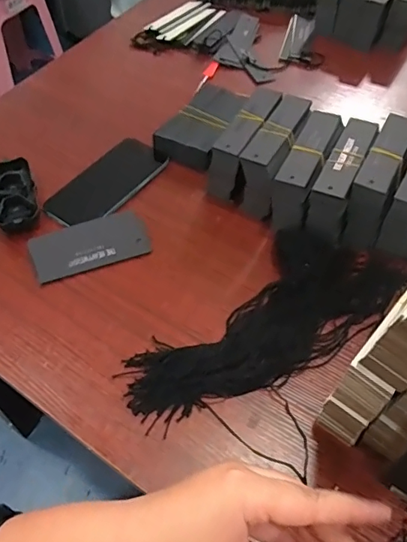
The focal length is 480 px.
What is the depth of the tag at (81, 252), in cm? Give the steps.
Edge pixels: (32, 262), (146, 228)
Actual size across the line of sight ≈ 13.3 cm
Size in pixels = √((146 - 32)² + (262 - 228)²) = 119 px
Distance = focal length × actual size / size in pixels = 480 × 13.3 / 119 = 53.6 cm
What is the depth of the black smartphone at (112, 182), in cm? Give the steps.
Edge pixels: (59, 222), (152, 148)
Actual size across the line of sight ≈ 14.6 cm
Size in pixels = √((152 - 59)² + (222 - 148)²) = 119 px
Distance = focal length × actual size / size in pixels = 480 × 14.6 / 119 = 58.9 cm
